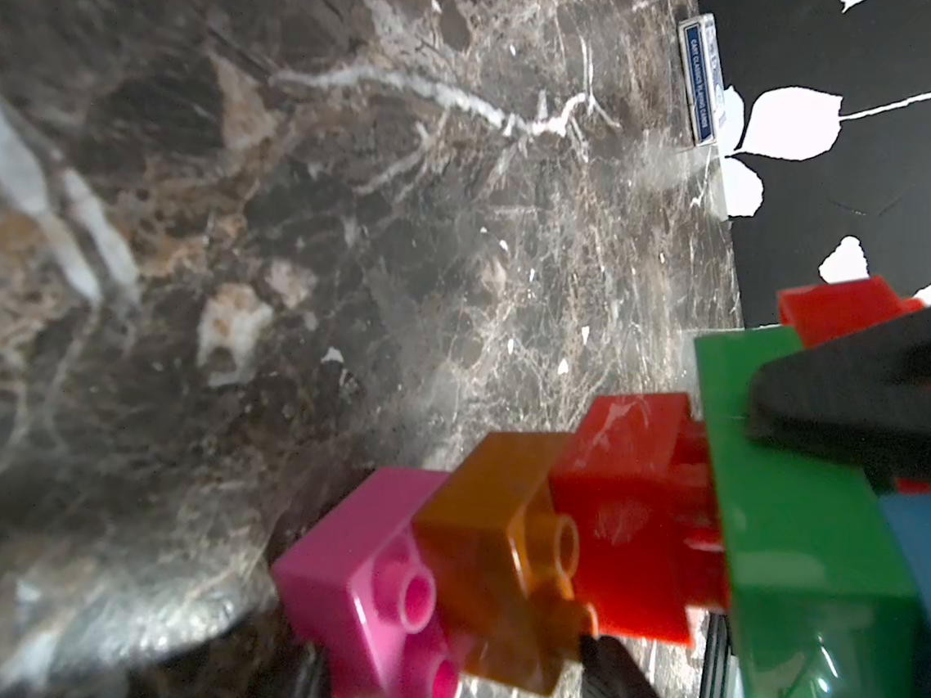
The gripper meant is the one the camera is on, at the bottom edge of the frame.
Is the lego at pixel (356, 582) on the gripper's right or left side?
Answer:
left
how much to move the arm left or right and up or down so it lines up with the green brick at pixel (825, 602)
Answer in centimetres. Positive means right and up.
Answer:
[4.5, 3.4]
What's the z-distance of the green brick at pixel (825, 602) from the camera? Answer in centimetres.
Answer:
6.5
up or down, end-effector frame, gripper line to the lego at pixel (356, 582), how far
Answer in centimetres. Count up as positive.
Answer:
2.0
